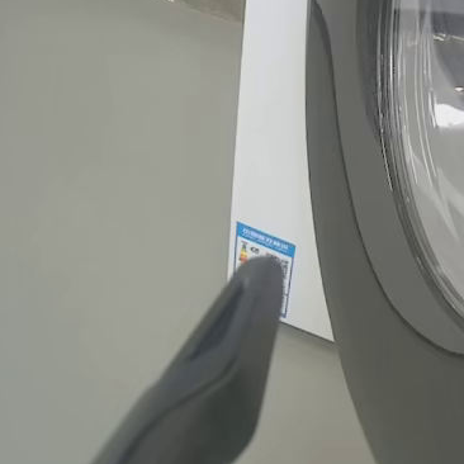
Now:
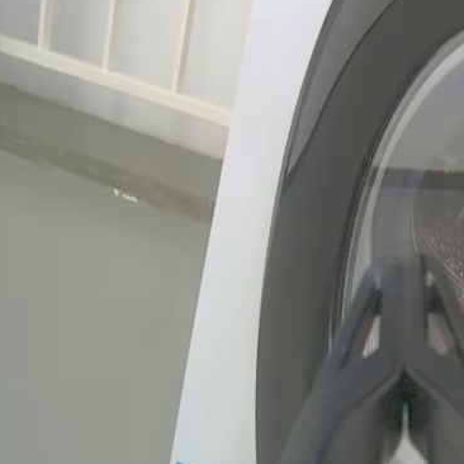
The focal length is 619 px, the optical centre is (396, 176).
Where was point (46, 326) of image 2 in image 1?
[99, 117]
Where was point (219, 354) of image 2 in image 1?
[267, 117]
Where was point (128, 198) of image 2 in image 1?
out of view
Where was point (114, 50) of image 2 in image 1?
out of view
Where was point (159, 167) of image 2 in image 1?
out of view
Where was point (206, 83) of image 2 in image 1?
out of view
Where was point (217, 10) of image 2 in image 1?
out of view
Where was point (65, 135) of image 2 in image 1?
out of view
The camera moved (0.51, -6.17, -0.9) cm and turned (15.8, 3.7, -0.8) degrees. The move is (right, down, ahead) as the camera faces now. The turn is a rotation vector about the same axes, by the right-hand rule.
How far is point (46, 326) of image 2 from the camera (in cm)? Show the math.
Same point in image 1: (99, 117)
Lens distortion: small
Without the rotation = (99, 117) rotated by (-15.8, -3.7, 0.8) degrees = (44, 285)
Disparity in y = 285 − 326 = -41 px
Pixels from centre = 285 − 176 = 109 px
Depth = (focal length × move down − pixels from centre × move ahead) ÷ disparity = (619 × (-6.17) − 109 × (-0.9)) ÷ (-41) = (-3819.23 − (-98.1)) ÷ (-41) = -3721.13 ÷ (-41) = 90.8 cm
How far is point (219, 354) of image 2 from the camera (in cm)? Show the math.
Same point in image 1: (267, 117)
Lens distortion: small
Without the rotation = (267, 117) rotated by (-15.8, -3.7, 0.8) degrees = (222, 287)
Disparity in y = 287 − 354 = -67 px
Pixels from centre = 287 − 176 = 111 px
Depth = (focal length × move down − pixels from centre × move ahead) ÷ disparity = (619 × (-6.17) − 111 × (-0.9)) ÷ (-67) = (-3819.23 − (-99.9)) ÷ (-67) = -3719.33 ÷ (-67) = 55.5 cm
